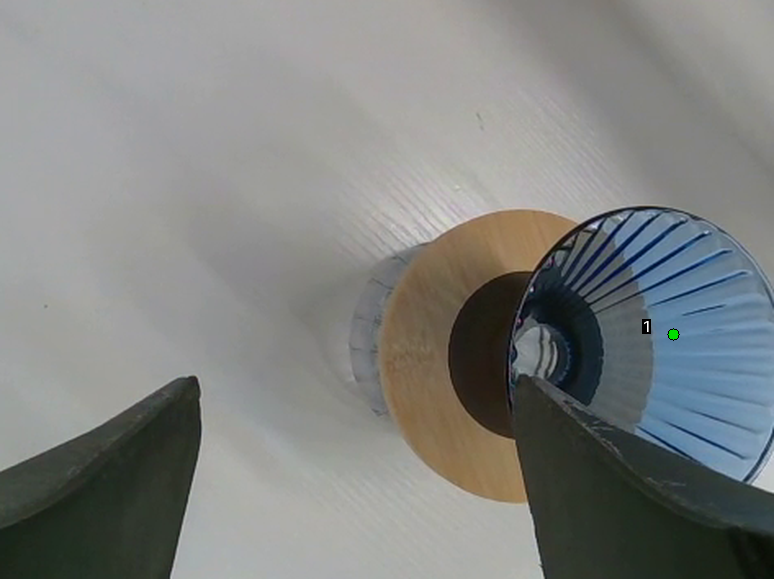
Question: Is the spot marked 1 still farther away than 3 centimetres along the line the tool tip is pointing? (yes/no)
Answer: yes

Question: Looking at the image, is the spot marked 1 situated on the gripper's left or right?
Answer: right

